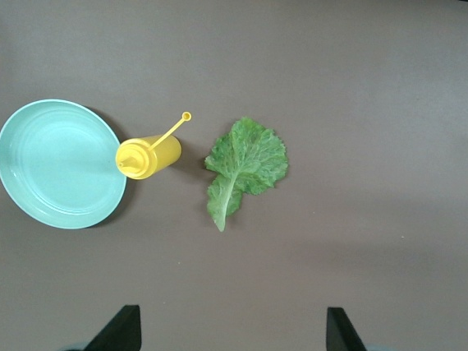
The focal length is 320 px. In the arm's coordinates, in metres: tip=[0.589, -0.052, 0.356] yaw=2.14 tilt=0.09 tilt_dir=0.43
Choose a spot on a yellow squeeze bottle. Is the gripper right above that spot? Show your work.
Yellow squeeze bottle: pixel (141, 156)
Spot straight below the gripper: (251, 190)
Error right in the picture ~ -0.117 m
Error up in the picture ~ 0.068 m
Picture right, in the arm's axes = (cos(yaw), sin(yaw)) = (cos(2.14), sin(2.14)) = (-0.539, 0.842)
Picture up, in the arm's axes = (-sin(yaw), cos(yaw)) = (-0.842, -0.539)
Move = error right * picture right + error up * picture up = -0.117 * (-0.539, 0.842) + 0.068 * (-0.842, -0.539) = (0.006, -0.135) m
Target = tip + move = (0.589, -0.052) + (0.006, -0.135) = (0.595, -0.187) m
Distance to move = sqrt(0.006**2 + (-0.135)**2) = 0.135 m
Lined up (within 0.02 m)? 0.135 >= 0.02, so no
